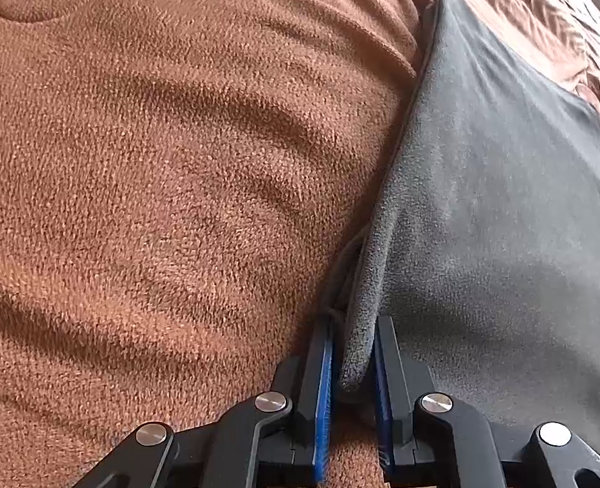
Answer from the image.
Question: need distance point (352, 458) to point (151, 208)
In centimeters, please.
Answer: 10 centimeters

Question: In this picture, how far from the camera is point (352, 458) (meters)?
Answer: 0.11 meters

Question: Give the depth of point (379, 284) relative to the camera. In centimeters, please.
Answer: 12 centimeters

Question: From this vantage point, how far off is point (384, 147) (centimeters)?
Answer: 16 centimeters

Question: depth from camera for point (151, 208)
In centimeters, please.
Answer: 11 centimeters

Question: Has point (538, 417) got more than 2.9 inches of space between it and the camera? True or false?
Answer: True

